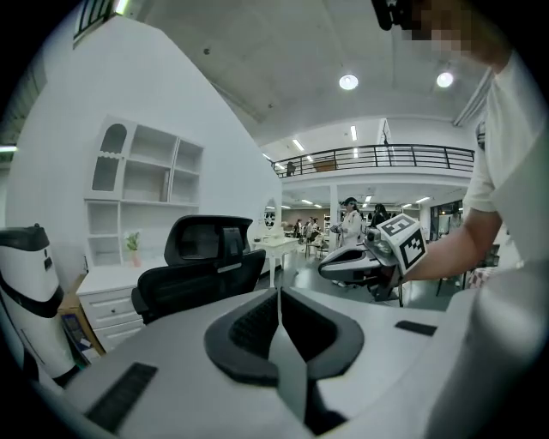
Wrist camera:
pixel (x=210, y=251) ↔ pixel (x=169, y=181) distance (cm): 98.7
depth at pixel (x=210, y=251) (cm): 40.2
straight-line distance pixel (x=164, y=197) to pixel (x=381, y=262) (cm): 141.7
pixel (x=384, y=267) camera distance (cm): 16.7
camera depth of pixel (x=164, y=197) (cm): 92.7
depth offset pixel (x=169, y=181) relative to pixel (x=350, y=269) (cm): 72.4
